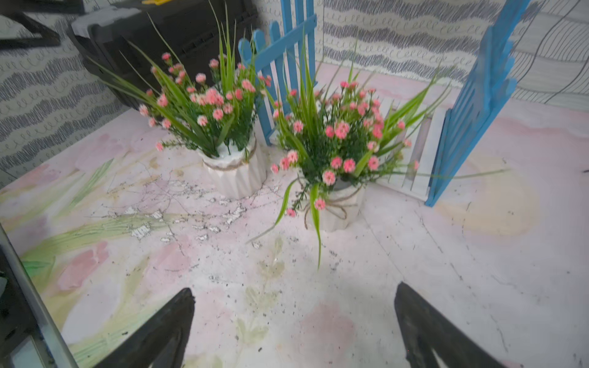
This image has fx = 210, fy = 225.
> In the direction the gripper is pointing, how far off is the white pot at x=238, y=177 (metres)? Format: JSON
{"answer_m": 0.209}
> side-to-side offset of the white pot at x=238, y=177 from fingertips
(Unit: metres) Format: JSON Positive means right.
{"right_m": -0.080}
